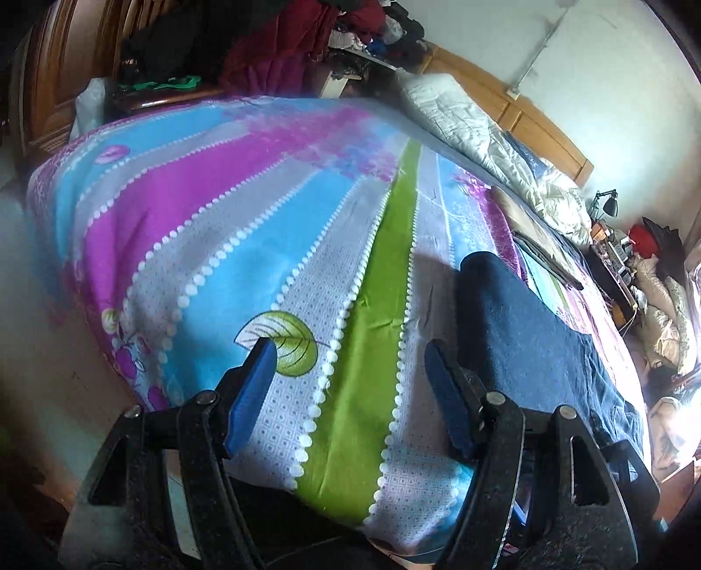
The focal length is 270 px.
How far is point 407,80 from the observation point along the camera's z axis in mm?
1023

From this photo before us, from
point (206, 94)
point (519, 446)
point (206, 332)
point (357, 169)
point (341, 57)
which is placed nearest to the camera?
point (519, 446)

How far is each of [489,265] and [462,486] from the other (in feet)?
0.690

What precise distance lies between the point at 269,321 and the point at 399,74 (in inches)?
55.68

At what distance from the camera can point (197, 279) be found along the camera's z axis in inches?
6.12

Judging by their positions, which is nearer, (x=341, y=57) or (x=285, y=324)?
(x=285, y=324)

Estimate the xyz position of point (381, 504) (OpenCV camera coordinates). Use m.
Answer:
(0.021, 0.123, 0.109)

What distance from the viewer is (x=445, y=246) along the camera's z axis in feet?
1.092

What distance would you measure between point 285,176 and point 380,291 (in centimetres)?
17.2

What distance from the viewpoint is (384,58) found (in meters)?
1.085

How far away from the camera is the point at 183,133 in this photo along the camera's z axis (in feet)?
0.870

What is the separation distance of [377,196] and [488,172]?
3.325 ft

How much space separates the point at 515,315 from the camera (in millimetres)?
219

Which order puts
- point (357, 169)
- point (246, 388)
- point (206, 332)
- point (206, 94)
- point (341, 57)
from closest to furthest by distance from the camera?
point (246, 388) < point (206, 332) < point (357, 169) < point (206, 94) < point (341, 57)

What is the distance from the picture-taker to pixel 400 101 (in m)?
1.089

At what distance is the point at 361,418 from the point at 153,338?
0.425 ft

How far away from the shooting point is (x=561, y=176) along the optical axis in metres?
1.200

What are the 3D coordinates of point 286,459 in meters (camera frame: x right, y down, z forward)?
(-0.029, 0.090, 0.112)

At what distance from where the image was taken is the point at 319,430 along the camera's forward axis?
129 mm

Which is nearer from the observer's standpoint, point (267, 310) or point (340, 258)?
point (267, 310)

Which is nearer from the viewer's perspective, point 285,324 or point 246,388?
point 246,388

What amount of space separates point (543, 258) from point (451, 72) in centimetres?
151.1

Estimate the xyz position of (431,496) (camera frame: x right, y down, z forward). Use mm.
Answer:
(54, 133, 119)
